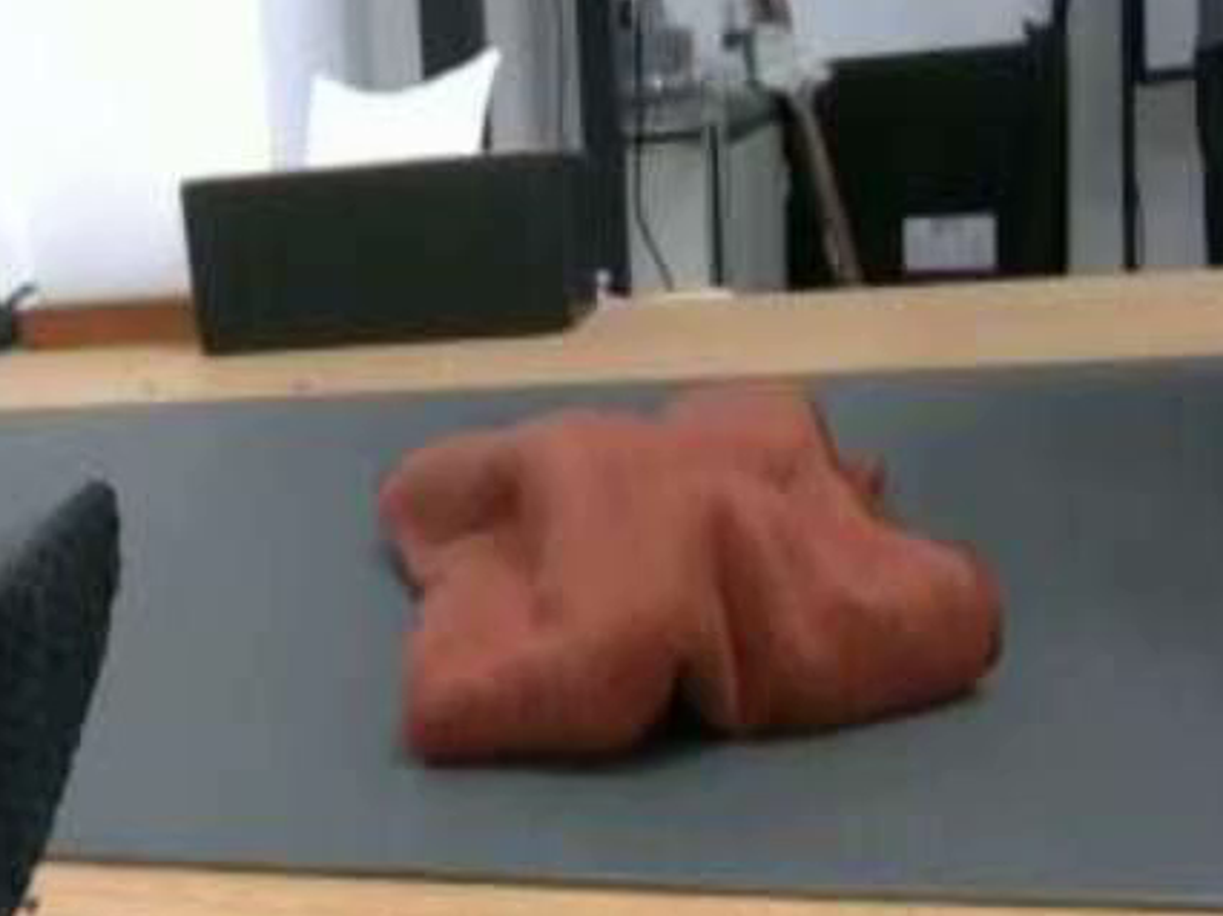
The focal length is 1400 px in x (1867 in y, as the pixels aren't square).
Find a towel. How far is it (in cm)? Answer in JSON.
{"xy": [681, 569], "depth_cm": 28.6}
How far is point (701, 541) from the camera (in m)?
0.290
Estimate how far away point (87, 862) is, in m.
0.271
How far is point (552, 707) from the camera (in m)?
0.283
